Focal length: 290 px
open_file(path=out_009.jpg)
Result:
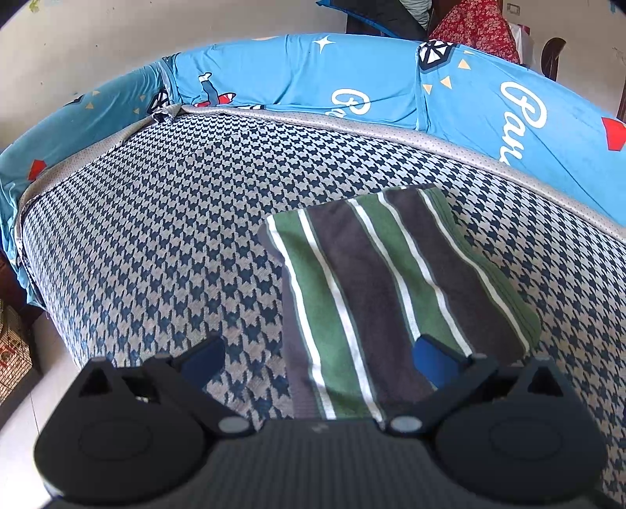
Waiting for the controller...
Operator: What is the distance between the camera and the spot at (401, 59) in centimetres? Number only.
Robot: 37.7
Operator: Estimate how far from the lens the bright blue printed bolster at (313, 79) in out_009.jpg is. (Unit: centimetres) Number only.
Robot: 47.6
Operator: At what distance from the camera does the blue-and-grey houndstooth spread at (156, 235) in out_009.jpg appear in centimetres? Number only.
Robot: 32.4
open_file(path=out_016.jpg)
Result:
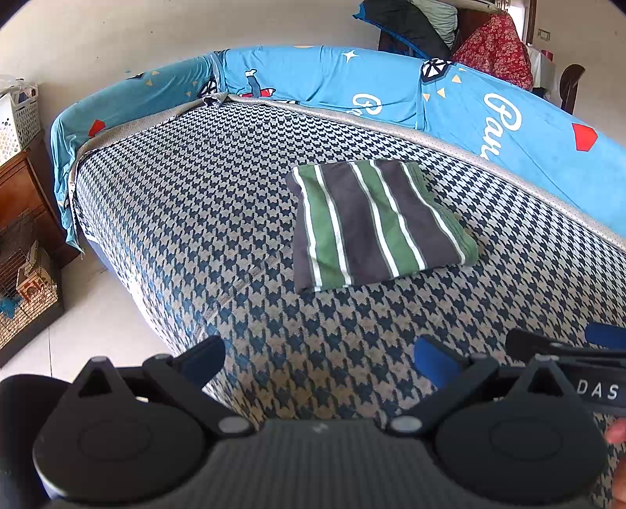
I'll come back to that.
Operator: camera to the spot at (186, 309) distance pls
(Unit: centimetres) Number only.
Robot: 29.1
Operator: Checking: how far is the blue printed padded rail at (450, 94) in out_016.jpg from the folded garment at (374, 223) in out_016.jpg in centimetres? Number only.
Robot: 38.9
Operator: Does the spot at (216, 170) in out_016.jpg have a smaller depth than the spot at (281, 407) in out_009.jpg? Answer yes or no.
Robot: No.
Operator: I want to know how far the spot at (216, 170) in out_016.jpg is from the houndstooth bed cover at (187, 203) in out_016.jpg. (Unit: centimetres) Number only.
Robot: 10.1
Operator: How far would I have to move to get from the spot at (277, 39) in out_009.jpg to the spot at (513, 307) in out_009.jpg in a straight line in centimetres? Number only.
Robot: 64.0
